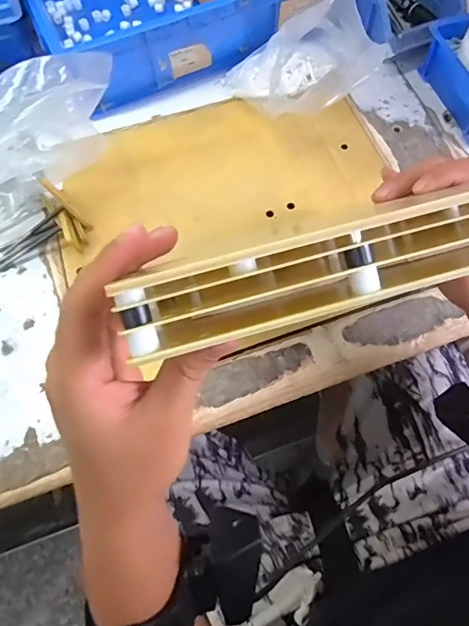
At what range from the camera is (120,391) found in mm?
213

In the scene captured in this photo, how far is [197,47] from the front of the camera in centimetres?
52.5

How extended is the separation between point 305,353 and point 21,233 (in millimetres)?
322

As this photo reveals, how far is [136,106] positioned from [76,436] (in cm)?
47.1

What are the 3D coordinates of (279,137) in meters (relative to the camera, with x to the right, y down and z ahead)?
(0.055, -0.211, 0.529)

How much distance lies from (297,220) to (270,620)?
0.38 metres

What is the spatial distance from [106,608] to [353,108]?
1.738 ft

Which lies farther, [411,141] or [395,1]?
[395,1]

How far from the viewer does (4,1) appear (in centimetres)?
46.8

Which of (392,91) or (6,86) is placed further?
(392,91)

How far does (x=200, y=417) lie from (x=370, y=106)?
410 millimetres

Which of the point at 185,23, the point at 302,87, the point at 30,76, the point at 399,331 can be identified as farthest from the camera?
the point at 302,87

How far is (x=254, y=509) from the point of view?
0.53 meters

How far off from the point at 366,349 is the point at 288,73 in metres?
0.35

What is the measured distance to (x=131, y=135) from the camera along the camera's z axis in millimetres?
531

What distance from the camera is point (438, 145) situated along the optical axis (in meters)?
0.51

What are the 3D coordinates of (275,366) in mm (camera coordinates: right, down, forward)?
(39, 48, 432)

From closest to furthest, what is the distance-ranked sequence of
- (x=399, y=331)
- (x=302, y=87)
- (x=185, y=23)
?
(x=399, y=331) → (x=185, y=23) → (x=302, y=87)

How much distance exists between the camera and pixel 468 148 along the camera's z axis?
50.1 centimetres

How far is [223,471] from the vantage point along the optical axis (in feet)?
1.85

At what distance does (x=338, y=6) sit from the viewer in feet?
1.44

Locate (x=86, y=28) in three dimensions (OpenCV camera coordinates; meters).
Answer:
(-0.197, -0.381, 0.590)
